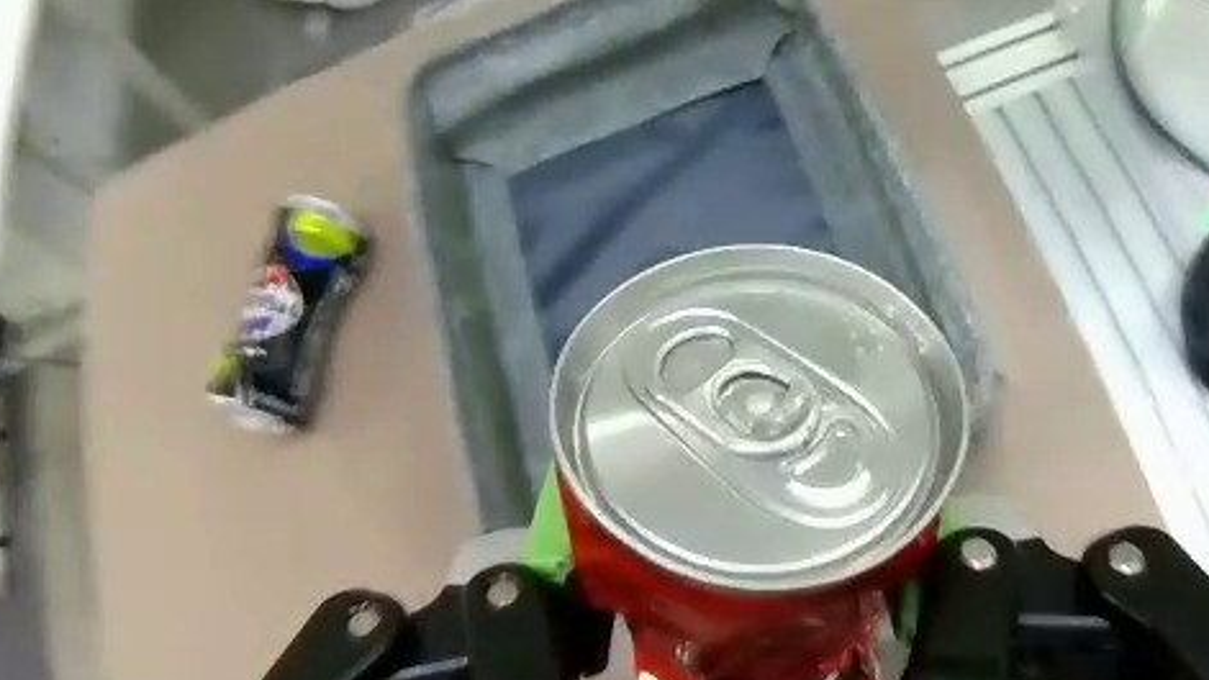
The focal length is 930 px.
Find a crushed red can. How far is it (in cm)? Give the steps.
Location: (763, 419)
Opposite edges: (552, 436), (920, 567)
Apparent size = √((920 − 552)² + (567 − 436)²) = 391 px
True size ≈ 4.8 cm
Distance from the camera = focal length × true size / apparent size = 930 × 4.8 / 391 = 11.4 cm
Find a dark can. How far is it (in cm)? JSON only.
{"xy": [268, 378], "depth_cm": 46.1}
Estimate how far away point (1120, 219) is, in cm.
58.8
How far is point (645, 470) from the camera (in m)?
0.107
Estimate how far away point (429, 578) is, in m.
0.439
